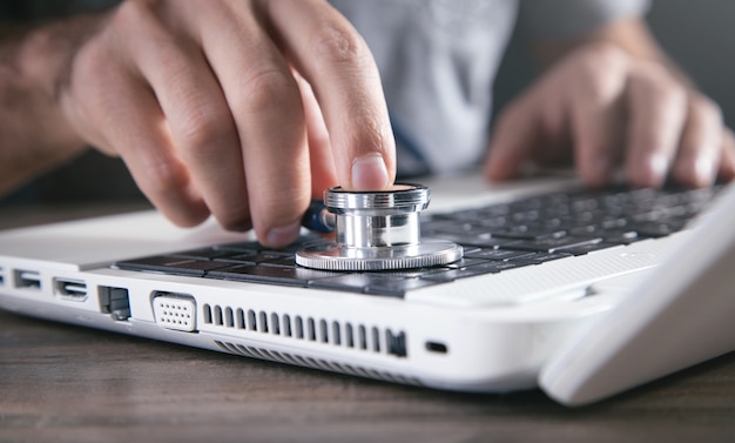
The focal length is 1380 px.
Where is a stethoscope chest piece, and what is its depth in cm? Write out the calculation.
Pixel: (378, 233)
Endpoints: (296, 253), (458, 245)
Apparent size = √((458 − 296)² + (253 − 245)²) = 162 px
Actual size ≈ 4.5 cm
Depth = focal length × actual size ÷ apparent size = 1380 × 4.5 ÷ 162 = 38.3 cm
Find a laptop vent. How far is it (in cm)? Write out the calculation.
Pixel: (314, 362)
Endpoints: (215, 343), (422, 383)
Apparent size = √((422 − 215)² + (383 − 343)²) = 211 px
Actual size ≈ 5.4 cm
Depth = focal length × actual size ÷ apparent size = 1380 × 5.4 ÷ 211 = 35.3 cm
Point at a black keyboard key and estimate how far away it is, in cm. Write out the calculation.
Pixel: (270, 274)
Endpoints: (207, 273), (338, 274)
Apparent size = √((338 − 207)² + (274 − 273)²) = 131 px
Actual size ≈ 3.5 cm
Depth = focal length × actual size ÷ apparent size = 1380 × 3.5 ÷ 131 = 36.9 cm
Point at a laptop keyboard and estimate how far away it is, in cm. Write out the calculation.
Pixel: (467, 229)
Endpoints: (120, 267), (716, 192)
Apparent size = √((716 − 120)² + (267 − 192)²) = 601 px
Actual size ≈ 19.0 cm
Depth = focal length × actual size ÷ apparent size = 1380 × 19.0 ÷ 601 = 43.6 cm
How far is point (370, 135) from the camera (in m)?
0.400
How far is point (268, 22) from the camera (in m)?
0.443
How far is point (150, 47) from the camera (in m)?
0.444
